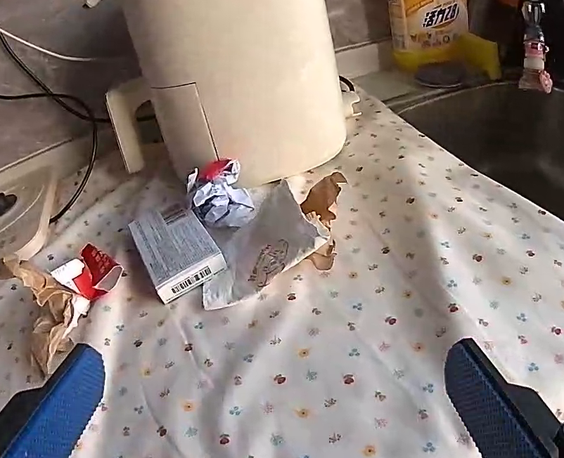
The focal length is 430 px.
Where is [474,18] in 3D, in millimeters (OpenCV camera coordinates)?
(342, -370, 645)

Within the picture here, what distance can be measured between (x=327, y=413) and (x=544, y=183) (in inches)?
21.58

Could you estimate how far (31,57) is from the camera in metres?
0.52

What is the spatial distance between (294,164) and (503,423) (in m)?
0.40

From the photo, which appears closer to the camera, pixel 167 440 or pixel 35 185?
pixel 167 440

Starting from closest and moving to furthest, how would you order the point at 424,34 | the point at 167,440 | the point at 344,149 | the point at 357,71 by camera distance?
the point at 167,440 → the point at 344,149 → the point at 424,34 → the point at 357,71

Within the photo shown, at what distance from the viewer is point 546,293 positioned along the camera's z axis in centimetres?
27.8

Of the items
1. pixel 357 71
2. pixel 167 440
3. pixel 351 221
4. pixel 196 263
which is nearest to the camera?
pixel 167 440

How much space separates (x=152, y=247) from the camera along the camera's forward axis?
38.1 centimetres

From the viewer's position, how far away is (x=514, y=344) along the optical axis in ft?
0.83

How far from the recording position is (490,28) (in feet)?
2.16

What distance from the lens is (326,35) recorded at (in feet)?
1.34

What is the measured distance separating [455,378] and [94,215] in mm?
478

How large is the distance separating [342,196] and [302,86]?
0.12 metres

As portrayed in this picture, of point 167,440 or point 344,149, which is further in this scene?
point 344,149

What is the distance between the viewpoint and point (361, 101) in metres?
0.57

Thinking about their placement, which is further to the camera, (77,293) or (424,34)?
(424,34)

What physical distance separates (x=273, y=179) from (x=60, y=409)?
0.39 metres

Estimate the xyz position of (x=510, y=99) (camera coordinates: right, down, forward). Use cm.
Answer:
(36.3, -20.3, 59.4)

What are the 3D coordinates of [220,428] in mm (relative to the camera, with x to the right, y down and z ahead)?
(-39, 130, 258)

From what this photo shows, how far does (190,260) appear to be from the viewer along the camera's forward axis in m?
0.36

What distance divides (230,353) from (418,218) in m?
0.19

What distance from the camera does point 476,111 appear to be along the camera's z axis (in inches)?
23.84
